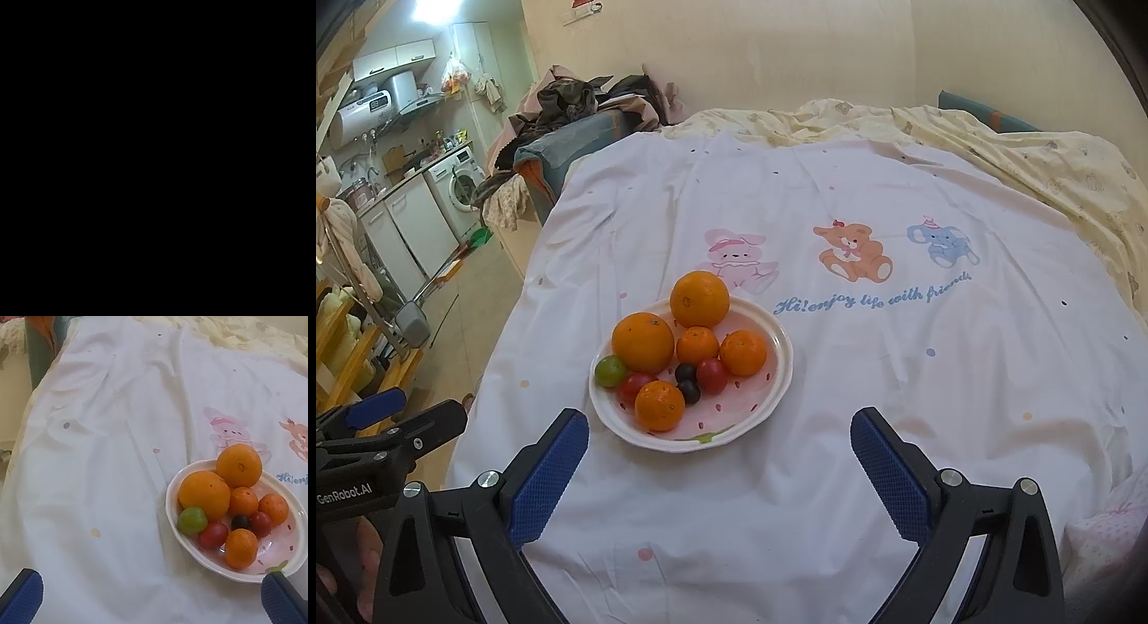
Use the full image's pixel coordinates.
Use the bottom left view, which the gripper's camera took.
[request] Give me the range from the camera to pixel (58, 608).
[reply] 196 millimeters.
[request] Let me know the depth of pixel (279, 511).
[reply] 308 millimeters.
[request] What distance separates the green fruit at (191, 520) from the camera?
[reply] 270 millimeters.
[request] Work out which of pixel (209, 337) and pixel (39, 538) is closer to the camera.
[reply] Pixel (39, 538).
